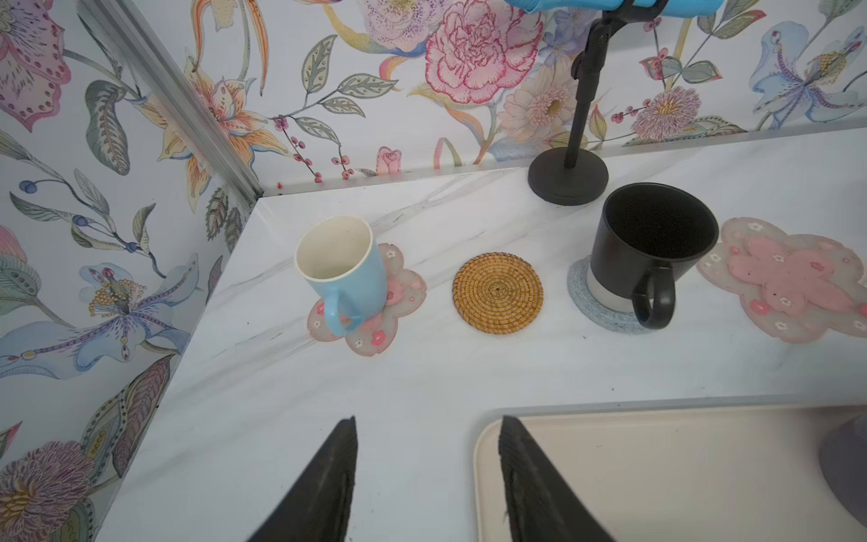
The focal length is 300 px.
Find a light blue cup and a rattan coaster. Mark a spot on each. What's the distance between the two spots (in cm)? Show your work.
Light blue cup: at (338, 260), depth ≈ 36.6 cm
Rattan coaster: at (498, 294), depth ≈ 36.8 cm
Gap across the image ≈ 19.6 cm
Depth gap = 36.8 - 36.6 = 0.2 cm
Distance = √(gap across the image² + depth gap²) = √(19.6² + 0.2²) = 19.6 cm
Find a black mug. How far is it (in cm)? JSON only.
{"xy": [657, 232], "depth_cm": 31.0}
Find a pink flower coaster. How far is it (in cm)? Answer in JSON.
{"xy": [748, 268], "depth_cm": 34.3}
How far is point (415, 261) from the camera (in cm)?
42.2
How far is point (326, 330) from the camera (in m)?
0.38
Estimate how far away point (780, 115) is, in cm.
47.6
